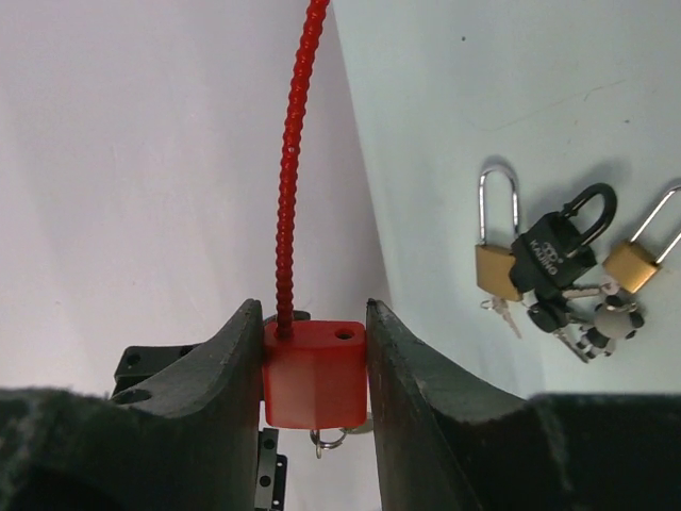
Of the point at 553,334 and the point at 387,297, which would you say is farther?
the point at 387,297

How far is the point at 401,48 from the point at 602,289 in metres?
0.334

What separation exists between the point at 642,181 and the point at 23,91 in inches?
26.19

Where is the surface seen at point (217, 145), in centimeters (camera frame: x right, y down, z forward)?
(-17.8, -15.8, 65.2)

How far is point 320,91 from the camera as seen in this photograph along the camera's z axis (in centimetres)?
70.5

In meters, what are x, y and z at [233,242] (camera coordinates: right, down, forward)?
(-0.159, -0.020, 0.670)

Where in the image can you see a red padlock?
(314, 373)

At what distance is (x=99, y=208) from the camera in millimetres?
597

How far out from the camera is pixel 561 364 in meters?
0.421

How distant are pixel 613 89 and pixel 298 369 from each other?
0.995 feet

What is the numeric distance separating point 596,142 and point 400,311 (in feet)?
1.293

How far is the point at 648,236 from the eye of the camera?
320mm

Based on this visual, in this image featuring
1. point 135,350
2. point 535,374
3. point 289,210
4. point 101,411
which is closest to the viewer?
point 101,411

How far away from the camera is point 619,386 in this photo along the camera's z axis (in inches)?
14.61

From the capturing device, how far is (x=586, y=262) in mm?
353

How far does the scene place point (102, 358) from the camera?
610 millimetres

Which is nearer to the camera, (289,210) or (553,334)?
(289,210)

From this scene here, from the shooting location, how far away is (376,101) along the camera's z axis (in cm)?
59.8
